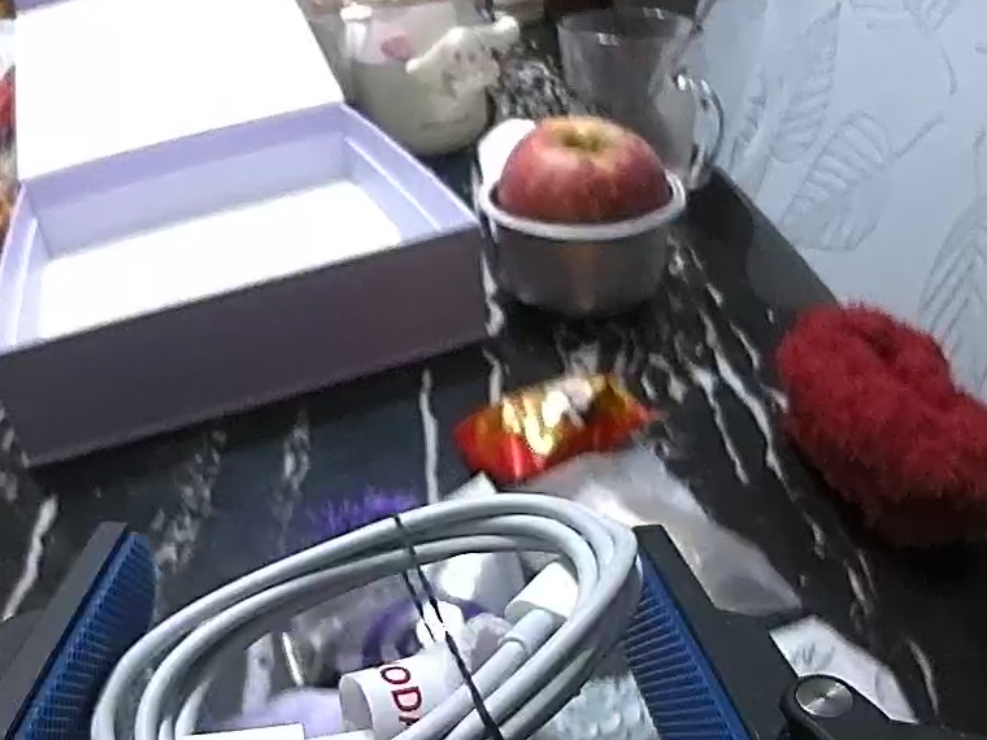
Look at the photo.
[request] In this gripper camera view, is the apple narrow enough to fit between fingers that open to 0.051 meters?
[reply] No.
[request] Along the horizontal axis of the image, is the apple left or right of the lilac box at x=214, y=244?
[reply] Right.
[request] The apple is the goal; which way does the lilac box at x=214, y=244 move relative to the camera: farther or closer?
[reply] Closer.
